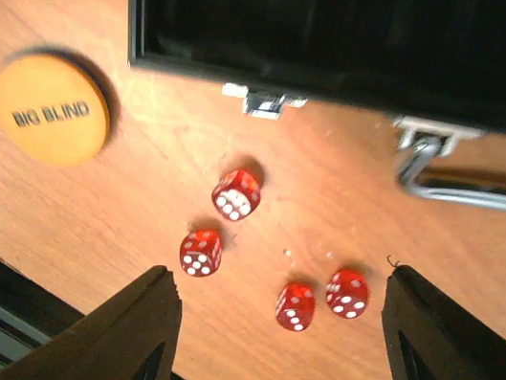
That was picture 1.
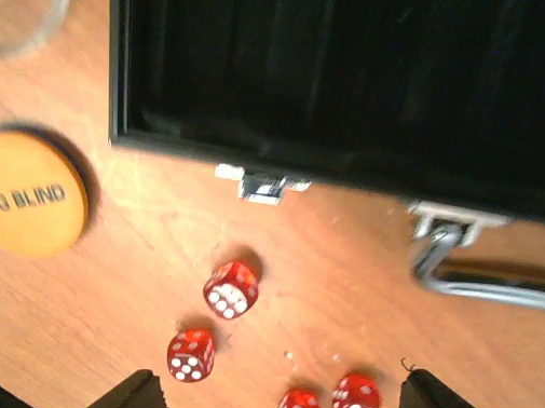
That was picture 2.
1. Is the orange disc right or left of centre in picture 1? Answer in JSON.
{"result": "left"}
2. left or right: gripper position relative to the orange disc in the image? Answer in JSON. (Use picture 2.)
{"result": "right"}
